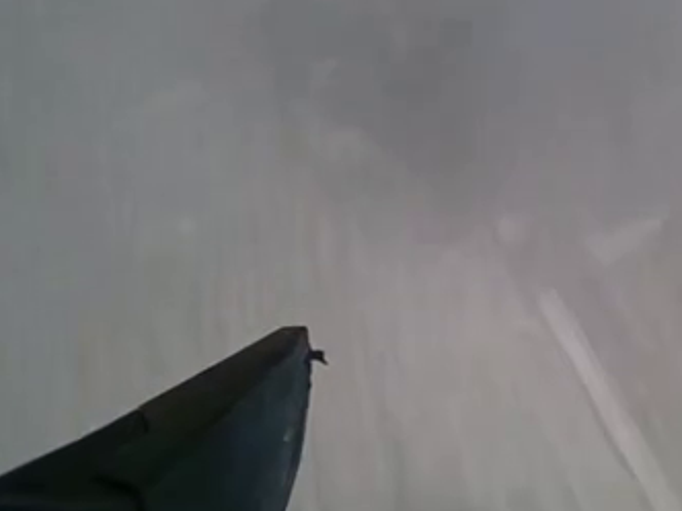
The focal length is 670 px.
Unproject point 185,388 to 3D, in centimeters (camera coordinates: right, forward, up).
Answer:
(-1.8, 8.3, -1.6)

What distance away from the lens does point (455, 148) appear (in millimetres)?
286

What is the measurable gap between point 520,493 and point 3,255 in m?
0.228

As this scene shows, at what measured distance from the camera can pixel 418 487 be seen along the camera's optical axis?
23.5 cm

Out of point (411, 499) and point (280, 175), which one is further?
point (280, 175)

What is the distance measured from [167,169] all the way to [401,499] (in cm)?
17.0

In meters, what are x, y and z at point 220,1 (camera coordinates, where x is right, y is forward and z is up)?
(-0.057, 0.337, 0.125)

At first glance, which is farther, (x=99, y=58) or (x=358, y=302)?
(x=99, y=58)

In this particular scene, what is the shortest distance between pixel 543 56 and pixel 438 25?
5.2cm

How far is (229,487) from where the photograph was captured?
3.07 inches

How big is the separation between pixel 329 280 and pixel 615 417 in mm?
121

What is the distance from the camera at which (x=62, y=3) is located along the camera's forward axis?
349 mm

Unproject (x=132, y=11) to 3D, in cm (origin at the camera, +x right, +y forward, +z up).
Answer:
(-10.0, 34.1, 11.9)

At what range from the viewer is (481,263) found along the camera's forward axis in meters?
0.264

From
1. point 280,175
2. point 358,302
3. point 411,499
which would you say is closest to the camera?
point 411,499

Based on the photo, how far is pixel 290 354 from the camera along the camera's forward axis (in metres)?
0.096

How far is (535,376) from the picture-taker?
0.799 feet

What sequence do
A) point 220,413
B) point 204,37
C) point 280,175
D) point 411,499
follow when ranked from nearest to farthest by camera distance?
point 220,413
point 411,499
point 280,175
point 204,37

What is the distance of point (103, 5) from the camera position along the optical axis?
13.60 inches

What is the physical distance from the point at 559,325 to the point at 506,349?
0.076ft

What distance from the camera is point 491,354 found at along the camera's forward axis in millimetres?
249

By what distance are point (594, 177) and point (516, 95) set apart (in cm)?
5.3

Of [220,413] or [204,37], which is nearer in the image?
[220,413]
